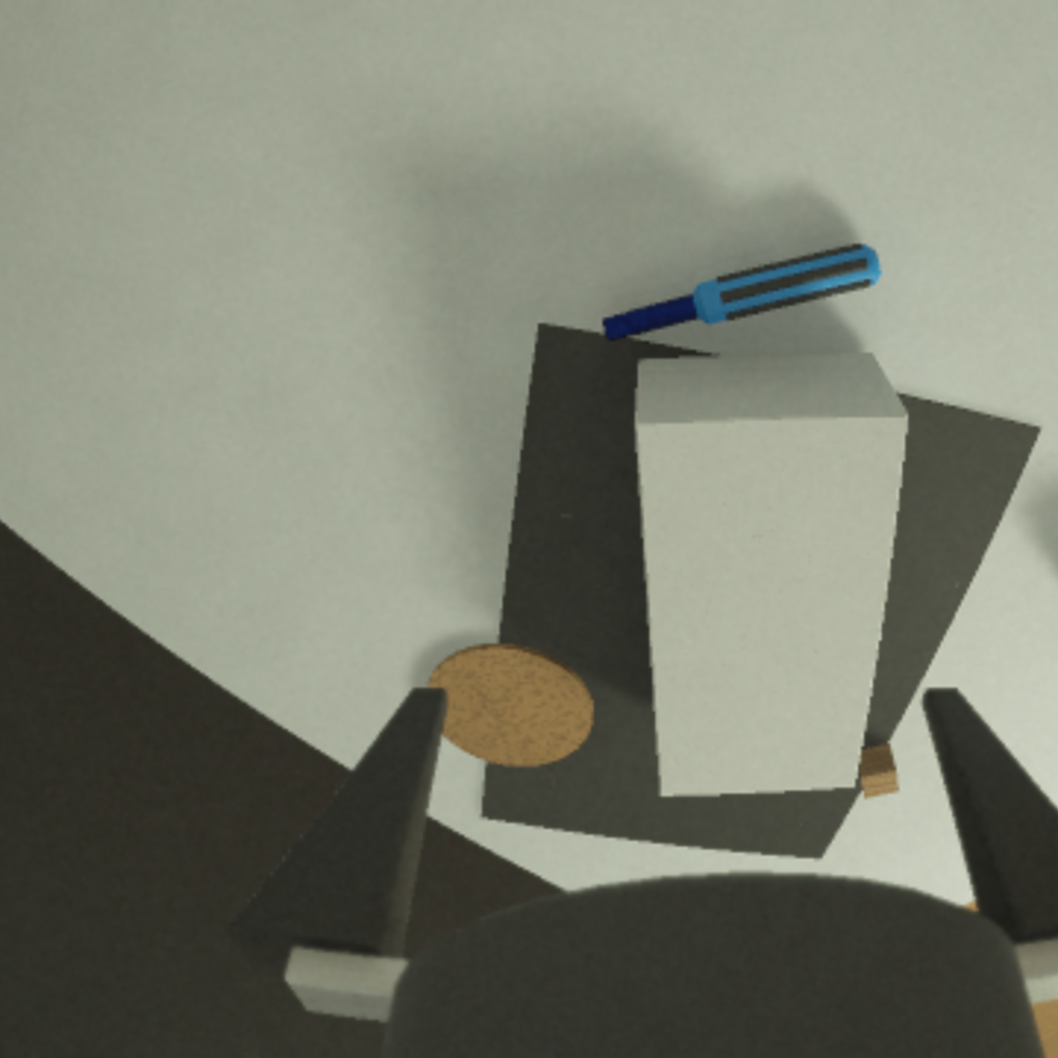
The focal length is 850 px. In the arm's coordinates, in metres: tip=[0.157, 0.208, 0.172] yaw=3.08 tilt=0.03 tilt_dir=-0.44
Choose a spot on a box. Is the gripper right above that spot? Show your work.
Box: pixel (765, 562)
Going straight down, the gripper lands at: (674, 318)
Offset right in the picture ≈ 0.037 m
Offset up in the picture ≈ -0.079 m
Picture right, in the arm's axes = (cos(yaw), sin(yaw)) = (cos(3.08), sin(3.08)) = (-0.998, 0.062)
Picture up, in the arm's axes = (-sin(yaw), cos(yaw)) = (-0.062, -0.998)
Move = offset right × picture right + offset up × picture up = 0.037 × (-0.998, 0.062) + (-0.079) × (-0.062, -0.998) = (-0.032, 0.081) m
New position = tip + move = (0.157, 0.208) + (-0.032, 0.081) = (0.125, 0.289) m
Distance to move = √((-0.032)² + 0.081²) = 0.087 m
Lined up (within 0.02 m)? 0.087 ≥ 0.02, so no
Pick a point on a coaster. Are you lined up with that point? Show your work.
Coaster: pixel (512, 703)
Going straight down, the gripper lands at: (674, 318)
Offset right in the picture ≈ -0.077 m
Offset up in the picture ≈ -0.212 m
Picture right, in the arm's axes = (cos(yaw), sin(yaw)) = (cos(3.08), sin(3.08)) = (-0.998, 0.062)
Picture up, in the arm's axes = (-sin(yaw), cos(yaw)) = (-0.062, -0.998)
Move = offset right × picture right + offset up × picture up = -0.077 × (-0.998, 0.062) + (-0.212) × (-0.062, -0.998) = (0.090, 0.207) m
New position = tip + move = (0.157, 0.208) + (0.090, 0.207) = (0.247, 0.415) m
Distance to move = √(0.090² + 0.207²) = 0.226 m
Lined up (within 0.02 m)? 0.226 ≥ 0.02, so no
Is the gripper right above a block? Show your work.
Block: pixel (877, 771)
Going straight down, the gripper lands at: (674, 318)
Offset right in the picture ≈ 0.121 m
Offset up in the picture ≈ -0.247 m
Picture right, in the arm's axes = (cos(yaw), sin(yaw)) = (cos(3.08), sin(3.08)) = (-0.998, 0.062)
Picture up, in the arm's axes = (-sin(yaw), cos(yaw)) = (-0.062, -0.998)
Move = offset right × picture right + offset up × picture up = 0.121 × (-0.998, 0.062) + (-0.247) × (-0.062, -0.998) = (-0.105, 0.254) m
New position = tip + move = (0.157, 0.208) + (-0.105, 0.254) = (0.052, 0.462) m
Distance to move = √((-0.105)² + 0.254²) = 0.275 m
Lined up (within 0.02 m)? 0.275 ≥ 0.02, so no
